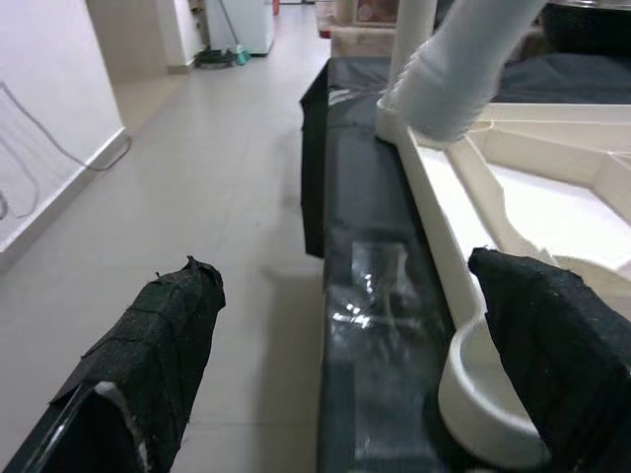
[request] distance camera the point at <405, 226>
Give it in inches. Format: JSON
[reply] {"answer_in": 12.1}
[request] distance camera the point at <570, 415>
Give it in inches. Format: JSON
[reply] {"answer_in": 2.7}
[request] distance camera the point at <511, 277>
Give it in inches. Format: JSON
[reply] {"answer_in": 3.5}
